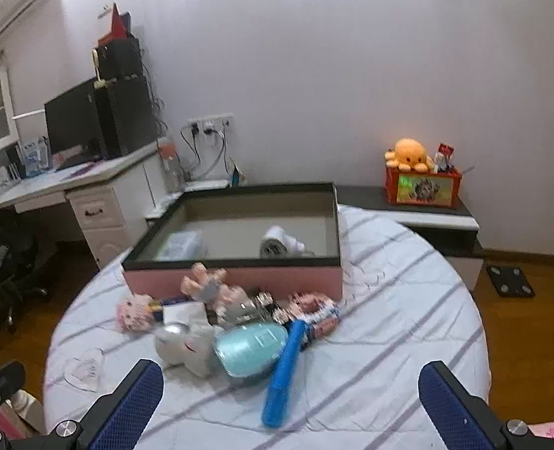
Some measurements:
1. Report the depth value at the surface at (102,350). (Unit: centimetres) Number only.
29.8
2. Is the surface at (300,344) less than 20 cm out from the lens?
no
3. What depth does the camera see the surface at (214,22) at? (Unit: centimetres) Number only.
123.5
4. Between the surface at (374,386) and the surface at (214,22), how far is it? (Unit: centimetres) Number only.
156.9
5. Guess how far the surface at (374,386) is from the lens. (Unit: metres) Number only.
0.232
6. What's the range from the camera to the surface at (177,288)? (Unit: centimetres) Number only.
36.5
